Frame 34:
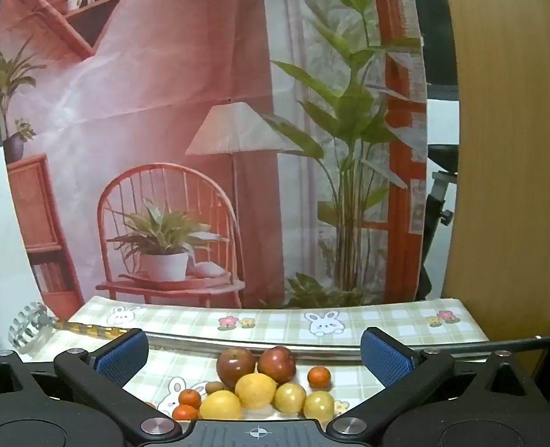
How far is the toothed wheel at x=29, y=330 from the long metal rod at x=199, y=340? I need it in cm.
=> Around 47.6cm.
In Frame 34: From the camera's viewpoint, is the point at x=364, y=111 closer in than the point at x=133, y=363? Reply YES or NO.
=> NO.
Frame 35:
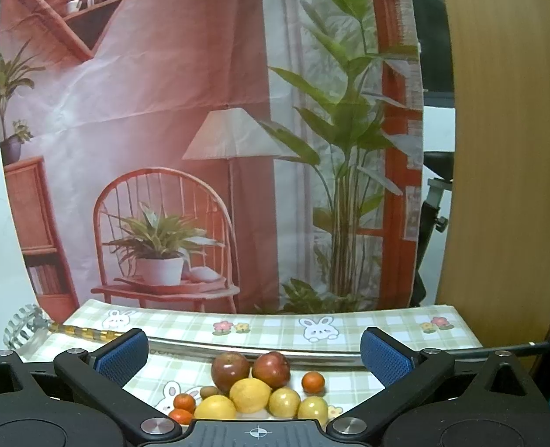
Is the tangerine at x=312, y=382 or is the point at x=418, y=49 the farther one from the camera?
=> The point at x=418, y=49.
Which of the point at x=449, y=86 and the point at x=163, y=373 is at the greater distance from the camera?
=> The point at x=449, y=86.
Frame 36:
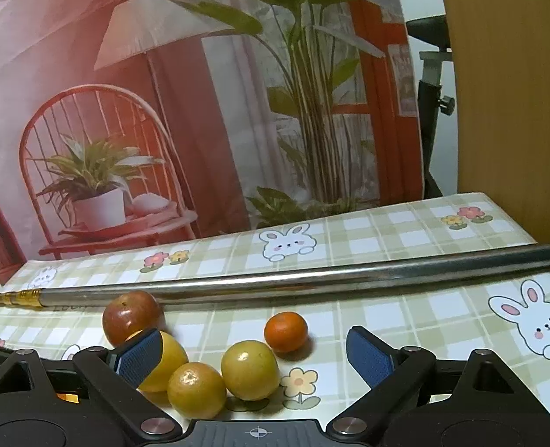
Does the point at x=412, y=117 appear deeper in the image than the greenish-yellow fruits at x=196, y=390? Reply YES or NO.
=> YES.
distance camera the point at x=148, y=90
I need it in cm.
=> Around 56.6cm.
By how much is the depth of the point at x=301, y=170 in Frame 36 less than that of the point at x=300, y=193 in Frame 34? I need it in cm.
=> 15.7cm.
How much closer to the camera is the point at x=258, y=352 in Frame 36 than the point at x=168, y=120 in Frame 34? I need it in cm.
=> 52.7cm.
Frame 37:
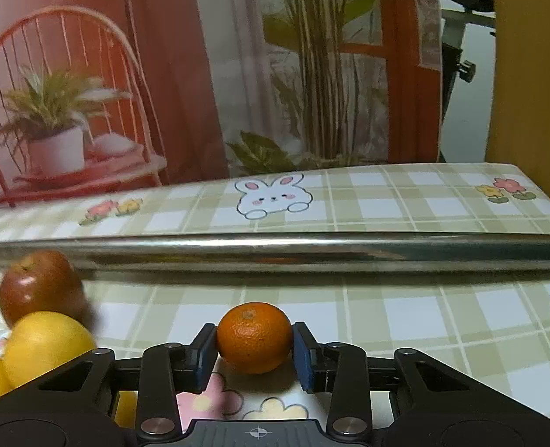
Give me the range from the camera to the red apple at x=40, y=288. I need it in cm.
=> Around 16.0cm.
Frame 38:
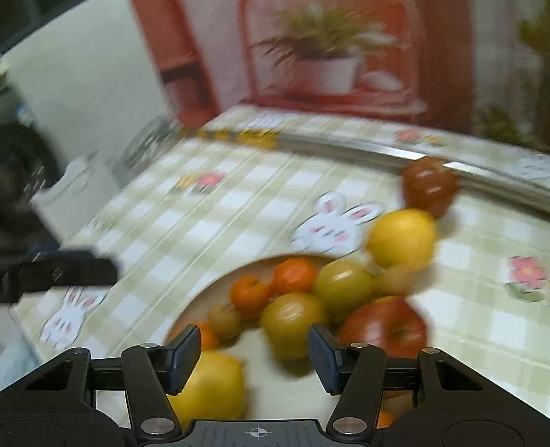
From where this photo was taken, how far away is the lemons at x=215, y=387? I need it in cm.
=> Around 18.2cm.
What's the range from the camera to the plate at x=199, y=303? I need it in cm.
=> Around 26.4cm.
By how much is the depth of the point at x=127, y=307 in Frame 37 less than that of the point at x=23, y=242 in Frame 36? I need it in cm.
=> 49.5cm.
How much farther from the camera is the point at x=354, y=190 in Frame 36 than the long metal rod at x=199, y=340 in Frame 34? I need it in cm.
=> 10.0cm.
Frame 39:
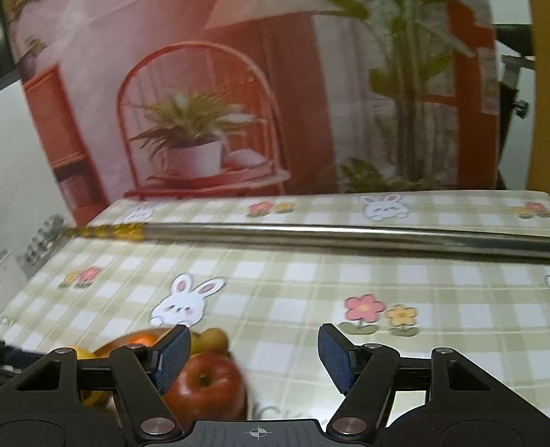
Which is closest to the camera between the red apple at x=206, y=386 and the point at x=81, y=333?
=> The red apple at x=206, y=386.
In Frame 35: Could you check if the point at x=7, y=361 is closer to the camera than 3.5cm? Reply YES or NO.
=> NO.
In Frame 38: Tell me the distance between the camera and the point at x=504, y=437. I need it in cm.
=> Around 4.3cm.
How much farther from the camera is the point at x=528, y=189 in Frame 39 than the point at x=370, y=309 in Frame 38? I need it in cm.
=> 29.3cm.
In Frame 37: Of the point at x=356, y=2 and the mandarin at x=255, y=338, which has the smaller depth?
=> The mandarin at x=255, y=338.
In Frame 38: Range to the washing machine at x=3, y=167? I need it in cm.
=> Around 104.2cm.
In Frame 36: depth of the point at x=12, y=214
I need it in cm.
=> Around 66.3cm.
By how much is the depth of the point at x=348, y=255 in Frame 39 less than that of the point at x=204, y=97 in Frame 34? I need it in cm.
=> 34.0cm.
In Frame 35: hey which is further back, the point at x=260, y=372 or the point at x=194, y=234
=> The point at x=194, y=234.
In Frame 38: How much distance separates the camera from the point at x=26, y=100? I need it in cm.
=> Around 114.2cm.
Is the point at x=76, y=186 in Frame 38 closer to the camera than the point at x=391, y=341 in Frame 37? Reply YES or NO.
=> NO.
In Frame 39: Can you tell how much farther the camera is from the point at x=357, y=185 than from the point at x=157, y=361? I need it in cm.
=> Around 64.8cm.
